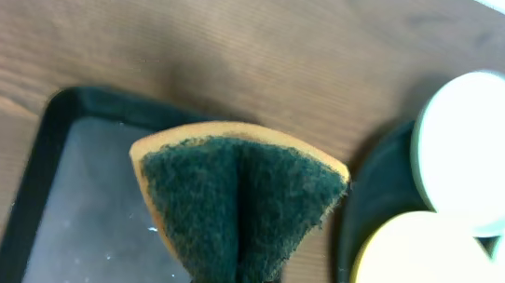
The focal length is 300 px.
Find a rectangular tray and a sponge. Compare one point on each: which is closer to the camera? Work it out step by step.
Rectangular tray: pixel (86, 270), depth ≈ 21.9 cm
Sponge: pixel (241, 186), depth ≈ 7.7 cm
Compare the depths: 7.7 < 21.9
Answer: sponge
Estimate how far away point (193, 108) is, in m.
0.28
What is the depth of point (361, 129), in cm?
33.6
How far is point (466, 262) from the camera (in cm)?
32.1
